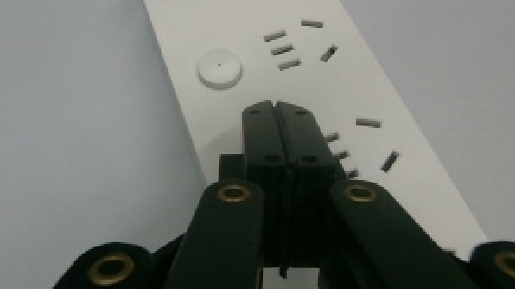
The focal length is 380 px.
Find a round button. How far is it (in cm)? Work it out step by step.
Pixel: (220, 64)
Edge pixels: (197, 69), (241, 69)
Size in pixels = 241 - 197 = 44 px
Actual size ~ 1.4 cm
Depth = focal length * actual size / size in pixels = 380 * 1.4 / 44 = 12.1 cm
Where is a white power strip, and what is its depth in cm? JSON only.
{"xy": [261, 42], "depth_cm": 13.2}
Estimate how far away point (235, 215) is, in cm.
7.0
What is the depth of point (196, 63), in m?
0.13
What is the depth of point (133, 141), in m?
0.15
